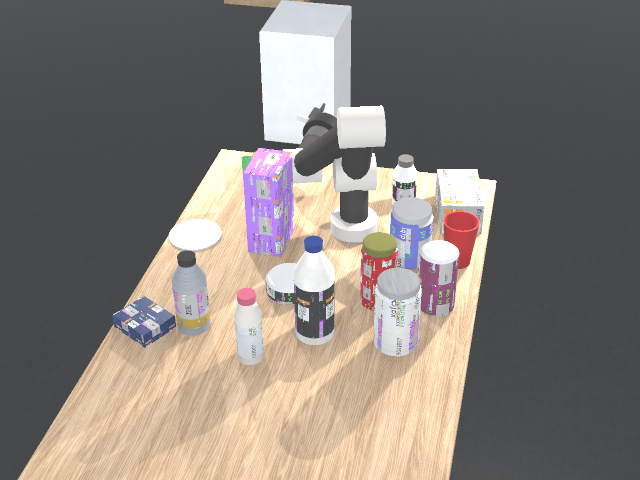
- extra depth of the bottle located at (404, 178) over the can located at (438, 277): 0.9ft
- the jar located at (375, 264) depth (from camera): 5.3ft
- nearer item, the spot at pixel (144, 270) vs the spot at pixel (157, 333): The spot at pixel (157, 333)
